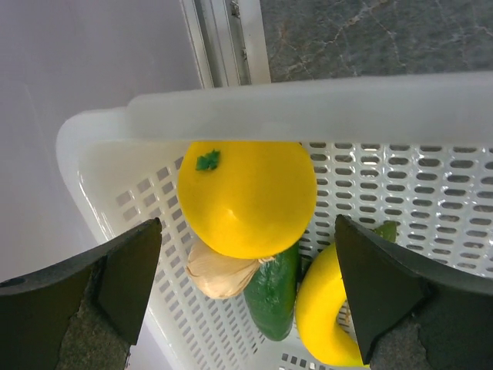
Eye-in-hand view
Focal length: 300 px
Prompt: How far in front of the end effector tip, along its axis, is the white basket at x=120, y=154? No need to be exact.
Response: around 2 cm

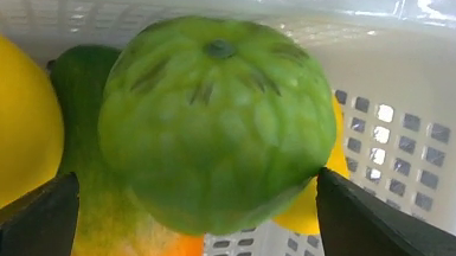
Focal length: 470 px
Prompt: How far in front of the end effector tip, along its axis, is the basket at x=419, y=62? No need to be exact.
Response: around 6 cm

